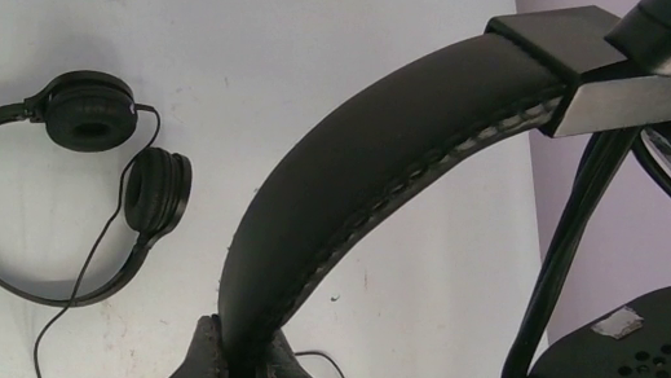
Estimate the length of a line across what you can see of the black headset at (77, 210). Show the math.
Actual span: about 15.8 cm
Opposite edges: (9, 104), (125, 284)
Span in pixels = sqrt((125 - 9)^2 + (284 - 104)^2) = 214 px
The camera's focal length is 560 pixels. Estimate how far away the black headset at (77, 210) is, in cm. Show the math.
Distance = focal length * actual span / span in pixels = 560 * 15.8 / 214 = 41.3 cm
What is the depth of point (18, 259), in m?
0.427
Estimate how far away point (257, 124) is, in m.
0.547
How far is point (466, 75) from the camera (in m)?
0.093
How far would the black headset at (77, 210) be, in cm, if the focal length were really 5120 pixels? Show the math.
Distance = focal length * actual span / span in pixels = 5120 * 15.8 / 214 = 378.0 cm
